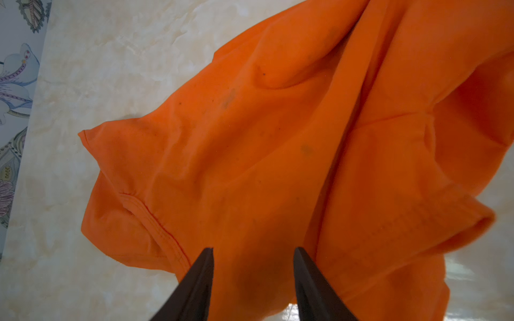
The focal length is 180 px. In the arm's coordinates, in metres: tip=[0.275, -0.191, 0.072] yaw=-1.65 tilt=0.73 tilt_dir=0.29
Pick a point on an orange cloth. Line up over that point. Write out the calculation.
Orange cloth: pixel (332, 142)
Going straight down, the gripper lands at: (264, 247)
Offset right in the image: about 0.044 m
Offset up in the image: about 0.060 m
Image right, in the arm's axes = (cos(yaw), sin(yaw)) = (cos(-1.65), sin(-1.65)) = (-0.079, -0.997)
Image up, in the arm's axes = (-sin(yaw), cos(yaw)) = (0.997, -0.079)
Move = offset right * image right + offset up * image up = 0.044 * (-0.079, -0.997) + 0.060 * (0.997, -0.079) = (0.056, -0.049) m
Goal = tip + move = (0.275, -0.191) + (0.056, -0.049) = (0.331, -0.240) m
Distance to move = sqrt(0.056^2 + (-0.049)^2) = 0.074 m
Already lined up (within 0.02 m)? 0.074 >= 0.02, so no
